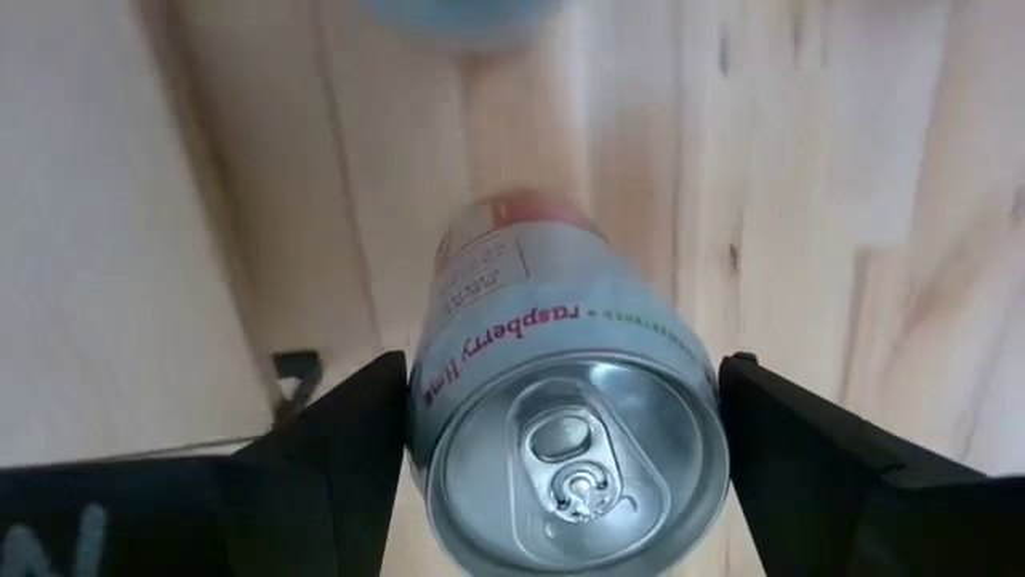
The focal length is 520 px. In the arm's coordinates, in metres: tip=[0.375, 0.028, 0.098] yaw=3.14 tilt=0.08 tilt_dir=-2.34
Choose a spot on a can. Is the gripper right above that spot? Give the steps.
Can: pixel (567, 438)
Spot straight below the gripper: (570, 378)
Error right in the picture: about -0.003 m
Error up in the picture: about -0.002 m
Picture right, in the arm's axes = (cos(yaw), sin(yaw)) = (cos(3.14), sin(3.14)) = (-1.000, 0.002)
Picture up, in the arm's axes = (-sin(yaw), cos(yaw)) = (-0.002, -1.000)
Move = error right * picture right + error up * picture up = -0.003 * (-1.000, 0.002) + (-0.002) * (-0.002, -1.000) = (0.003, 0.002) m
Goal = tip + move = (0.375, 0.028) + (0.003, 0.002) = (0.378, 0.030) m
Distance to move = sqrt(0.003^2 + 0.002^2) = 0.004 m
Lined up (within 0.02 m)? 0.004 < 0.02, so yes
